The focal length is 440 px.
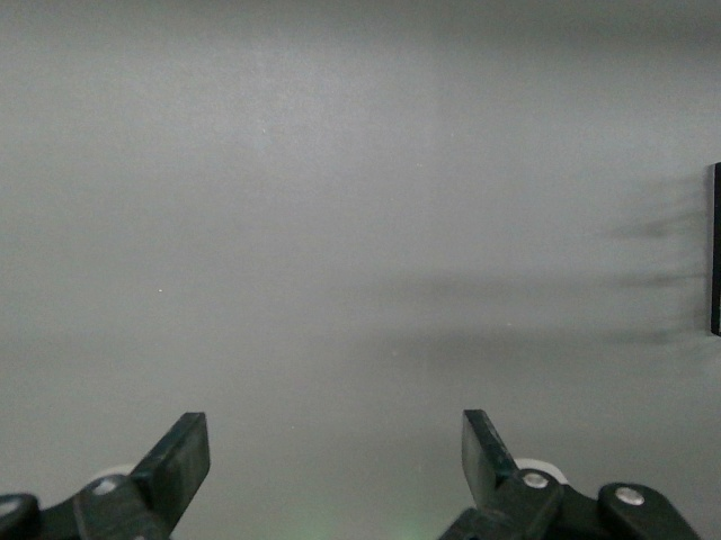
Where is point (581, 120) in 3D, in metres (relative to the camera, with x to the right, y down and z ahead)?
(0.264, -0.187, 0.525)

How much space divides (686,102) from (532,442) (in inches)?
18.86

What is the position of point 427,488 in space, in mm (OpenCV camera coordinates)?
(93, 313, 634)

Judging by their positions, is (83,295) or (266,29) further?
(83,295)

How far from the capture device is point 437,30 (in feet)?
1.663

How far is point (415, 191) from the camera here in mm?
545

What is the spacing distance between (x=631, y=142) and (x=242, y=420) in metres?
0.626

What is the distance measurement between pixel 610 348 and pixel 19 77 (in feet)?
2.701

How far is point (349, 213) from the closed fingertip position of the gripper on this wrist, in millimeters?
412

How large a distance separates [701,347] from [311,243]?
54.0cm

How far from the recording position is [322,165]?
540 millimetres

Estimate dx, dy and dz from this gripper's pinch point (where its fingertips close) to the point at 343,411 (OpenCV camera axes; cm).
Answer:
(-1.9, 12.9, 44.7)

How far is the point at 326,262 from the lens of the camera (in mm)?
566

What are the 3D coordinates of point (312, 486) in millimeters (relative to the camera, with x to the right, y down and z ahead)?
(-75, 311, 637)

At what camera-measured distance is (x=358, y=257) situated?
564 mm

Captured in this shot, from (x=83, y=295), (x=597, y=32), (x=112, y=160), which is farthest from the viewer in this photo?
(x=83, y=295)

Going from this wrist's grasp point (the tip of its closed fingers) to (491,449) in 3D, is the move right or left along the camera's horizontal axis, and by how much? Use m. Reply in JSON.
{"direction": "right", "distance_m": 0.046}

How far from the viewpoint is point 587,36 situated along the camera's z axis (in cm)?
50.5

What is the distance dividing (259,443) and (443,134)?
491 mm

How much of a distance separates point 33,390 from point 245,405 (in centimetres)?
30.0

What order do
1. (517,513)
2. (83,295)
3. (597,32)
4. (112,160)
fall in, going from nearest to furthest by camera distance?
(517,513) → (597,32) → (112,160) → (83,295)

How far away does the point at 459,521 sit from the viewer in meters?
0.084

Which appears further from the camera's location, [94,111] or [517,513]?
[94,111]

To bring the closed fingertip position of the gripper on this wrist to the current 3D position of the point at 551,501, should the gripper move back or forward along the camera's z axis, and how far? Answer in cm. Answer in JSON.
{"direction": "back", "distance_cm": 6.7}

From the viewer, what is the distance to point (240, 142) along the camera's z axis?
53.6 cm

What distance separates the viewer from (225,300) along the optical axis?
1.900 ft

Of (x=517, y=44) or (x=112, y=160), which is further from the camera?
(x=112, y=160)
